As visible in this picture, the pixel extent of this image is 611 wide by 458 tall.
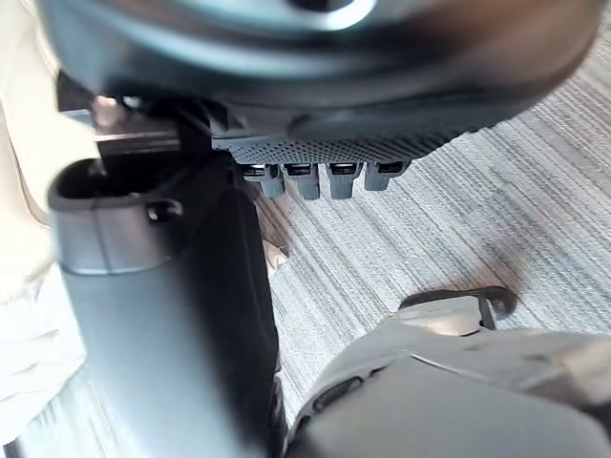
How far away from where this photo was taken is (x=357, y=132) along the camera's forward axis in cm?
6.4

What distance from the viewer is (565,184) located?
0.470m

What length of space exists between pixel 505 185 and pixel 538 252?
12.4 cm

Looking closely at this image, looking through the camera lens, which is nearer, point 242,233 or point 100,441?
point 242,233

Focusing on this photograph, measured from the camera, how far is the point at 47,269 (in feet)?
1.808

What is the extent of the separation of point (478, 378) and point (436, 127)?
0.059 metres

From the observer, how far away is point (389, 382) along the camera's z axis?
0.230 feet

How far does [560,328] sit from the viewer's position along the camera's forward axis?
46.4cm

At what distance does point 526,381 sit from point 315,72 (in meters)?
0.079

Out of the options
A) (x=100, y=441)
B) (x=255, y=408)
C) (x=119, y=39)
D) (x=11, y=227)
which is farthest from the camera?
(x=100, y=441)

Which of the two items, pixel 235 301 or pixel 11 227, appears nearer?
pixel 235 301

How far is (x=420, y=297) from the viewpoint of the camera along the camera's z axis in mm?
548

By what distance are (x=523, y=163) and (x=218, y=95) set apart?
59.0 cm

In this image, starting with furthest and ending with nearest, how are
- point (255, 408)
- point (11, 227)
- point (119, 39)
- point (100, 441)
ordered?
point (100, 441), point (11, 227), point (255, 408), point (119, 39)

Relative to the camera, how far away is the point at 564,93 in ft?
1.570

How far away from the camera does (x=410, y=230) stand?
0.561 m

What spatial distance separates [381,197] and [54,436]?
53.41 inches

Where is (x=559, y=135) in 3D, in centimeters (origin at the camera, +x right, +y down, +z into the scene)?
(41.1, -16.3, 47.8)

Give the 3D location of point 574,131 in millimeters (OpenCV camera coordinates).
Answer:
(429, -167, 470)

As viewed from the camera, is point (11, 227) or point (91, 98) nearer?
point (91, 98)

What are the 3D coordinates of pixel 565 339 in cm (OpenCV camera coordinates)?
(7.2, 3.0, 8.1)

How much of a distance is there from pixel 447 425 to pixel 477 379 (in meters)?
0.017

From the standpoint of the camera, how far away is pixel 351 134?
0.064 metres
